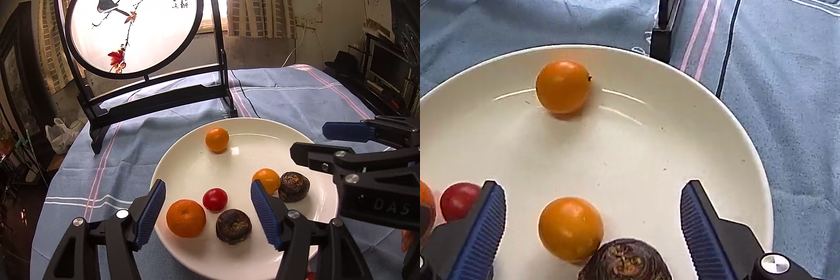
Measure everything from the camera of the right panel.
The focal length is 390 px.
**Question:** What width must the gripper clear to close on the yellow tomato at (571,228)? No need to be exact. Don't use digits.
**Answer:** Four centimetres.

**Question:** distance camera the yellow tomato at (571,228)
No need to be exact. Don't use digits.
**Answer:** Nineteen centimetres.

